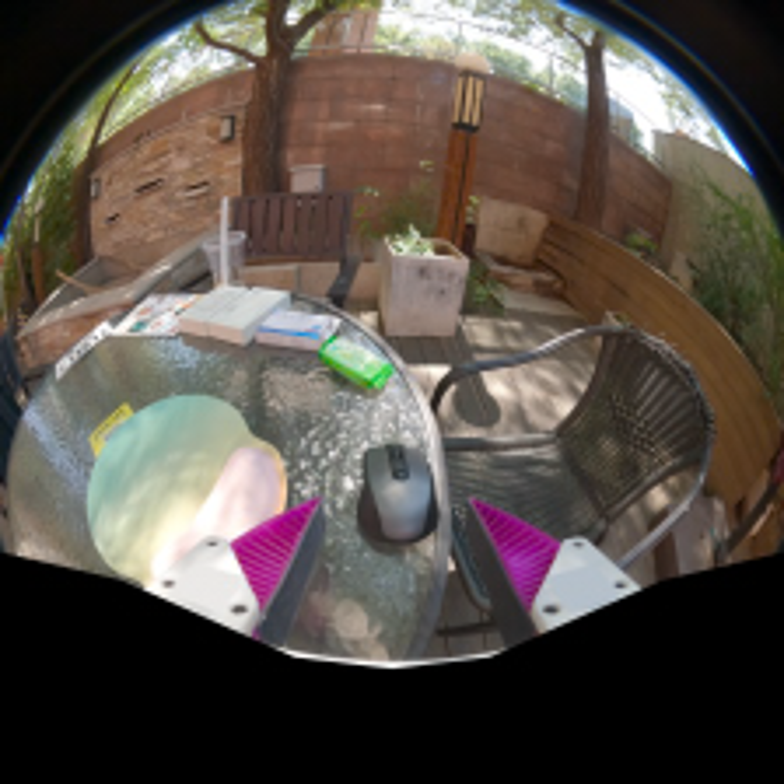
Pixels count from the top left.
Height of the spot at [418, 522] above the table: 17 mm
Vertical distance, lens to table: 231 mm
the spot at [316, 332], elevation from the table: 16 mm
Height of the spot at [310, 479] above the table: 0 mm
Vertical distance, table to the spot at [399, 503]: 26 mm
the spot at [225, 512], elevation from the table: 24 mm
